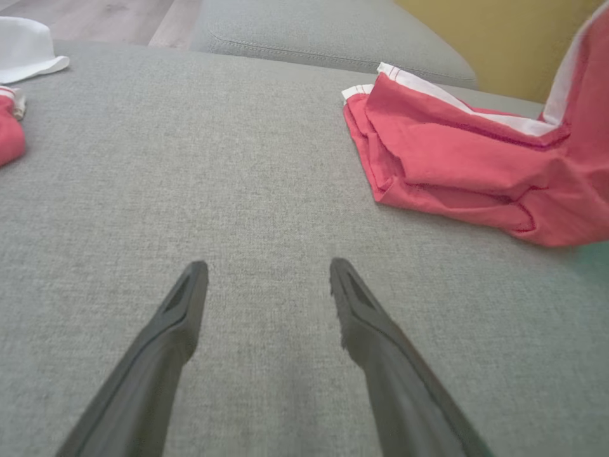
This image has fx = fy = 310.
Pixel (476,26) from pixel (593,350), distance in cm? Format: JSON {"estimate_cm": 77.8}
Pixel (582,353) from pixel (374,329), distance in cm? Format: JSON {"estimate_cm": 16.1}
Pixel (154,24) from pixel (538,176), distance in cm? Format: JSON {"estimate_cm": 180.3}
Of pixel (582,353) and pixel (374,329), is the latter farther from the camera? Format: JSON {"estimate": false}
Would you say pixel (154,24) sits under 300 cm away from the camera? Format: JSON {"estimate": true}
